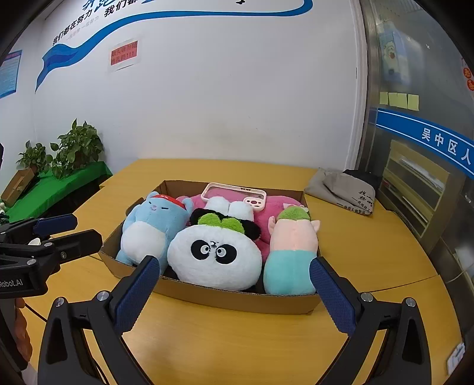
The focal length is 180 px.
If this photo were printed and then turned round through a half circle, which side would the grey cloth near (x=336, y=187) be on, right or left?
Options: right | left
left
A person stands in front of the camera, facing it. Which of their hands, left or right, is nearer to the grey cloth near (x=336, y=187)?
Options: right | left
left
